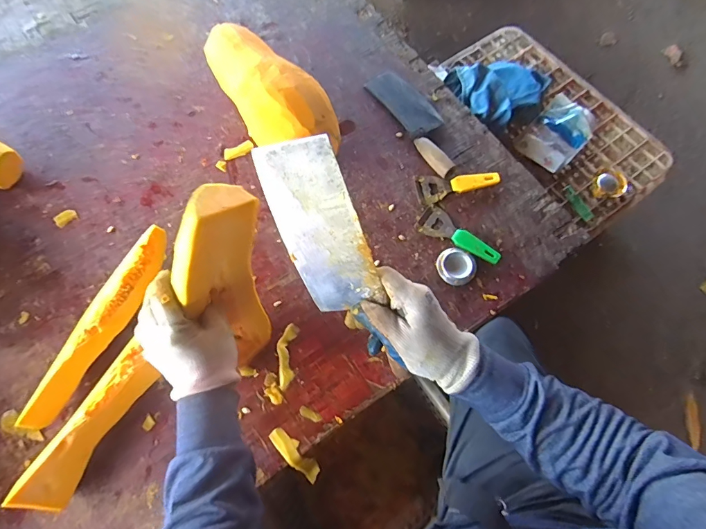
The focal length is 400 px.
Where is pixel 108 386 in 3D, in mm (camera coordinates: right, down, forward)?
(-341, 170, 562)

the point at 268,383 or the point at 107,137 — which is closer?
the point at 268,383

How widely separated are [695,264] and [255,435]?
1.005 m

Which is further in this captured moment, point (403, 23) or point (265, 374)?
point (403, 23)

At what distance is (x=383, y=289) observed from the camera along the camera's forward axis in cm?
39.3

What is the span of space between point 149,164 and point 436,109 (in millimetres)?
532

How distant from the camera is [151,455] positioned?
576 millimetres

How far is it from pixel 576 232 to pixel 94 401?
77.1 cm

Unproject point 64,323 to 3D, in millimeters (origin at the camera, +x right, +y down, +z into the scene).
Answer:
(-456, 93, 637)

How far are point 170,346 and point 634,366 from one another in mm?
940

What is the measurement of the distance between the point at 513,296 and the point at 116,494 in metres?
0.643

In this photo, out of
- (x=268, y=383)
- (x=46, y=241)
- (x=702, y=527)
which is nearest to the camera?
(x=702, y=527)

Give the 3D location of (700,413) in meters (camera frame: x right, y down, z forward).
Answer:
(0.720, 0.309, 0.816)

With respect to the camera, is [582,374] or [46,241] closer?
[46,241]

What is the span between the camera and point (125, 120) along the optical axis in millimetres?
743

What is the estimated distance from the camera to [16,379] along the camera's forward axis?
605 millimetres

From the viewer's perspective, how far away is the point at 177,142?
73.4 cm

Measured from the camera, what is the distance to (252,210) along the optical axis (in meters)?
0.407

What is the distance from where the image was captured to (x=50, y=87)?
29.85 inches

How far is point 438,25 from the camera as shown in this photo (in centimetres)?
117.8

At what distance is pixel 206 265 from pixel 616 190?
0.726 m

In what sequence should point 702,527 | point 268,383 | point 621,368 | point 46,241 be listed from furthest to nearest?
point 621,368, point 46,241, point 268,383, point 702,527

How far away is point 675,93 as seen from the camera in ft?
3.302
